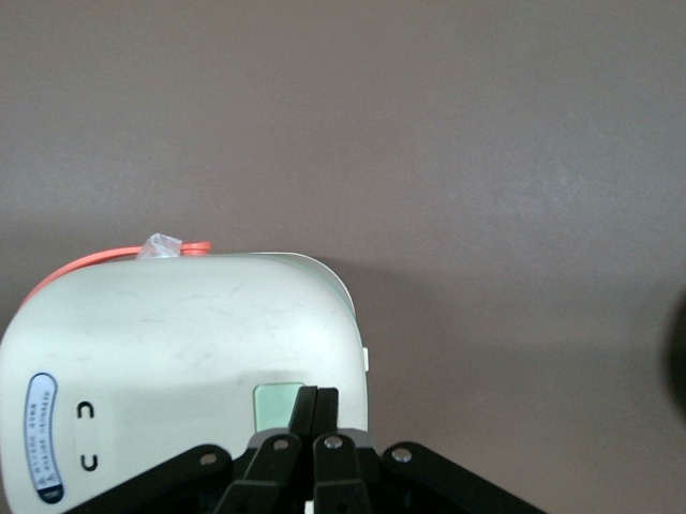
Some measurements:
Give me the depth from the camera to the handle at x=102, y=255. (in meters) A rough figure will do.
About 0.23 meters.
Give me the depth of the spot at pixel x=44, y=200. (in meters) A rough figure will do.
About 0.37 meters.
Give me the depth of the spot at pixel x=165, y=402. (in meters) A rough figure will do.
About 0.19 meters.
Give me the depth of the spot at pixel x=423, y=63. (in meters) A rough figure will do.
About 0.36 meters.
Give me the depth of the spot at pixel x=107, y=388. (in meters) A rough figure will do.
About 0.19 meters.
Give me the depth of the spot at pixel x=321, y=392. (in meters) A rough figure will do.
About 0.15 meters.
